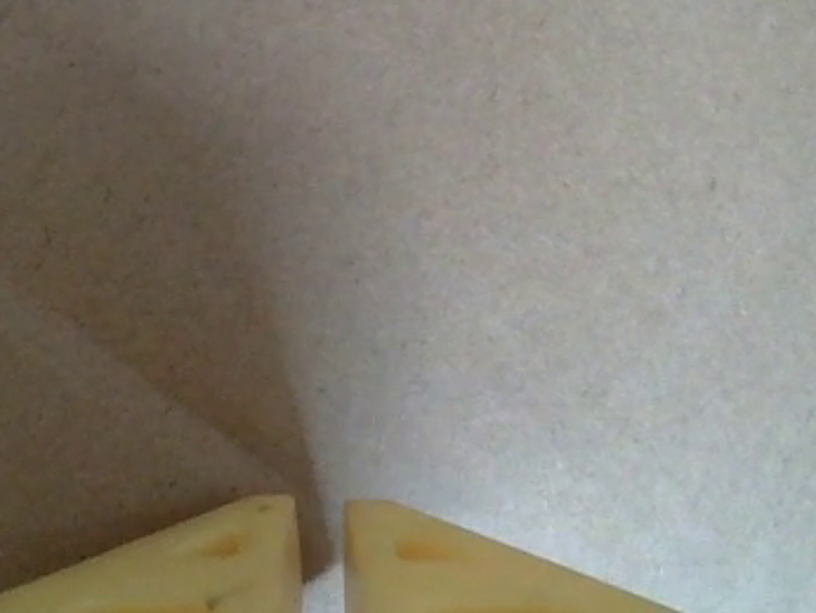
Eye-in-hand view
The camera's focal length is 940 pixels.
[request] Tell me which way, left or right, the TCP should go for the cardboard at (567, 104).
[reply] right
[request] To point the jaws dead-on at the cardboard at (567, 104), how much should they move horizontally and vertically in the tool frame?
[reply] right: 2.9 centimeters, then up: 3.5 centimeters
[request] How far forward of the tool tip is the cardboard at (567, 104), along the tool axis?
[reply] 3.2 centimeters
